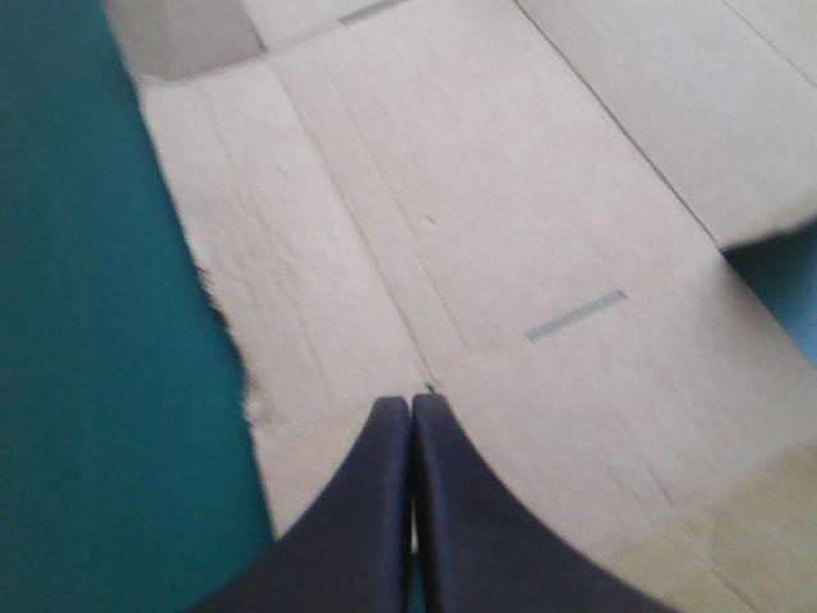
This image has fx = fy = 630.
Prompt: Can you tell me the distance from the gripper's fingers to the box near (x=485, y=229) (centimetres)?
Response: 27

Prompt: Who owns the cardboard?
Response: Can't tell from the photo

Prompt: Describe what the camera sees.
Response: A pale brown sheet of cardboard with creases, slots and a ragged left edge lies on a teal surface. Two dark, tapered gripper fingers reach in from the bottom of the picture, close together.

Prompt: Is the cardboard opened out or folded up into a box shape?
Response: Opened out, mostly flat

